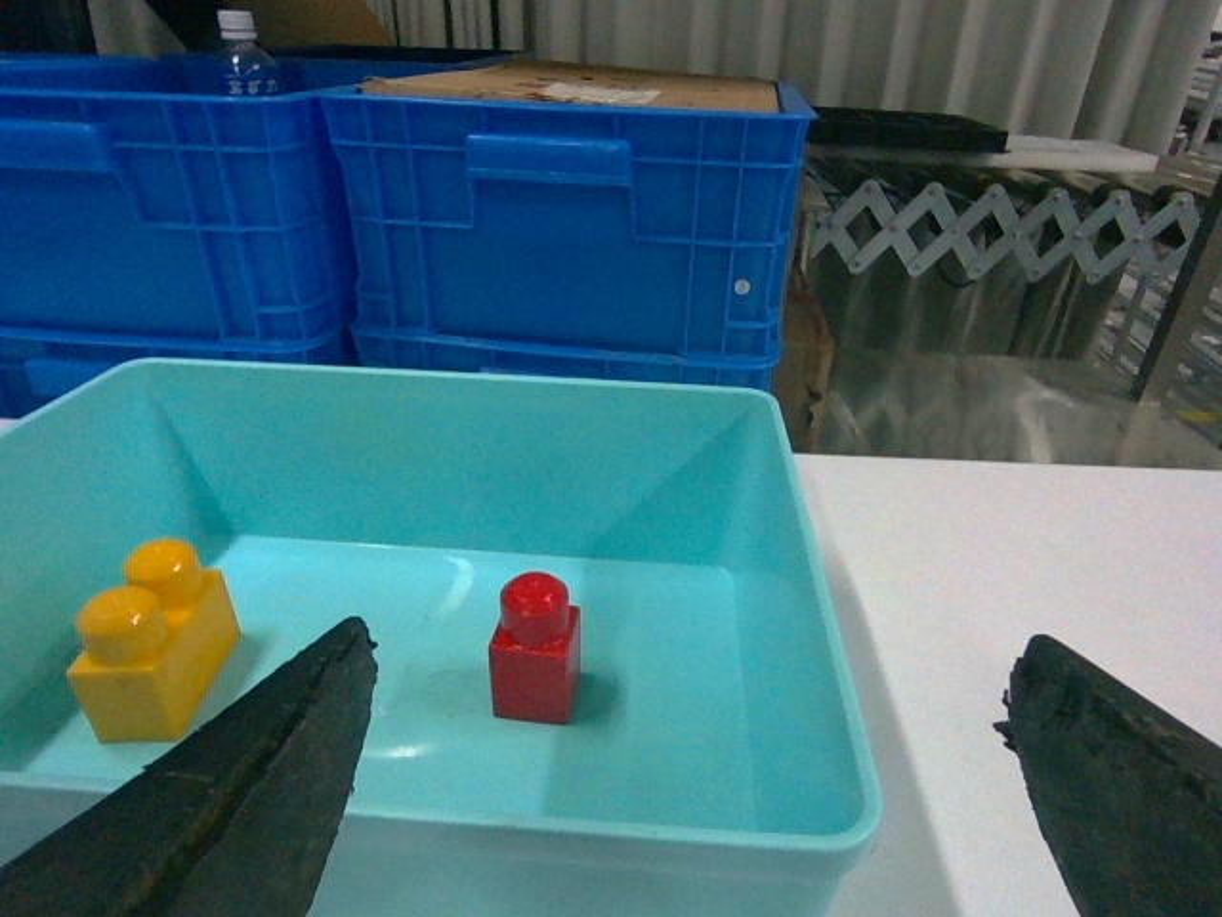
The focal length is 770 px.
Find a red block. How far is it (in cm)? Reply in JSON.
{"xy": [535, 648], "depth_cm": 28.7}
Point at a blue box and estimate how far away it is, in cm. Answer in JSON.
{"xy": [821, 631], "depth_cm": 21.8}
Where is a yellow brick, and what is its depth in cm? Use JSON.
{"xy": [153, 639], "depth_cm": 27.5}
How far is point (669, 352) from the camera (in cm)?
54.4
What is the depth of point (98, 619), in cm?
26.5
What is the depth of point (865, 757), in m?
0.175
